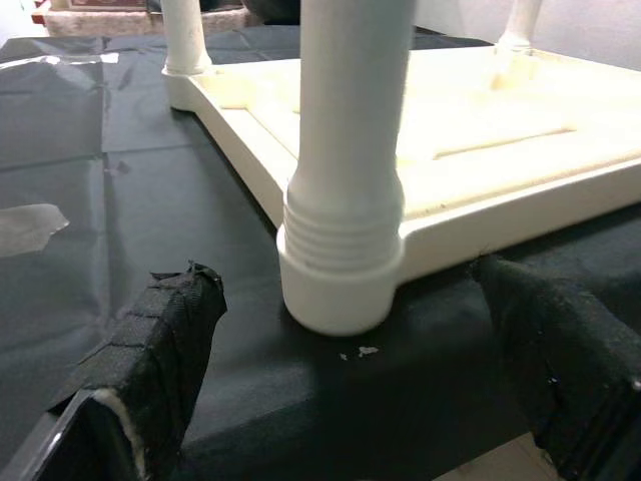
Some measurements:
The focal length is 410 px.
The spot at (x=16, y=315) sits 18.8 centimeters from the camera.
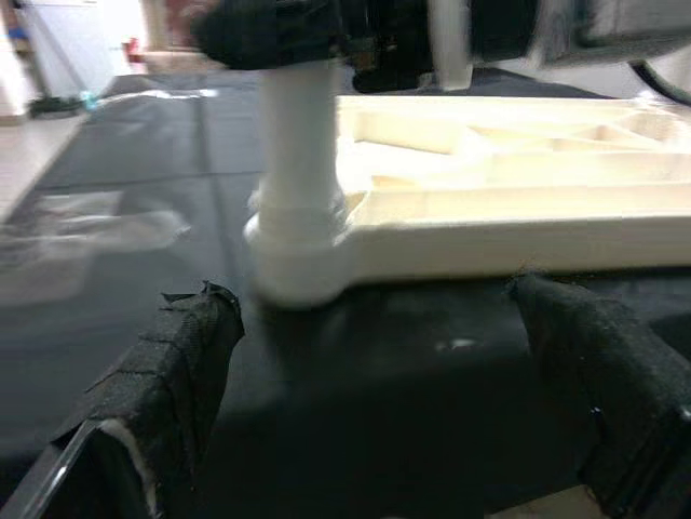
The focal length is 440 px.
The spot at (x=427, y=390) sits 19.6 centimeters from the camera.
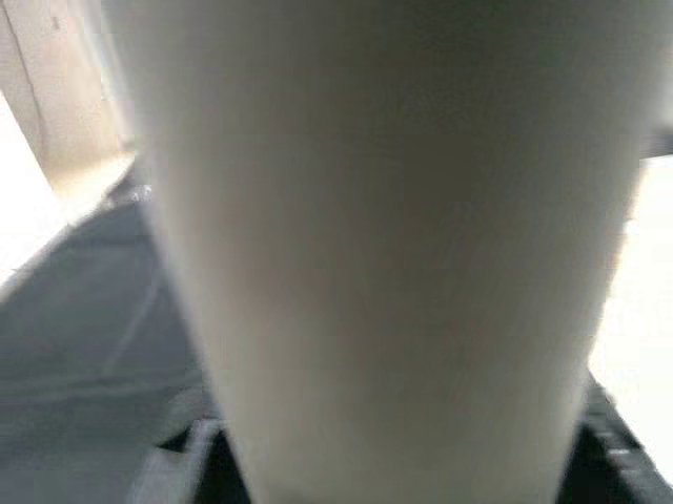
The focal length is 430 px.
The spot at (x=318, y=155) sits 3.8 centimeters from the camera.
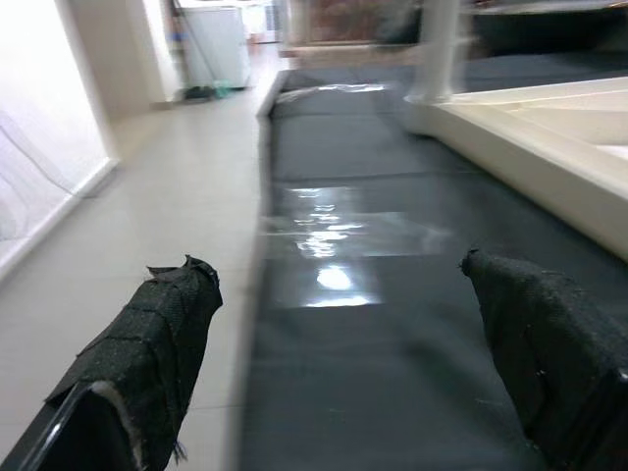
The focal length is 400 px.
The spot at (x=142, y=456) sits 6.8 centimeters from the camera.
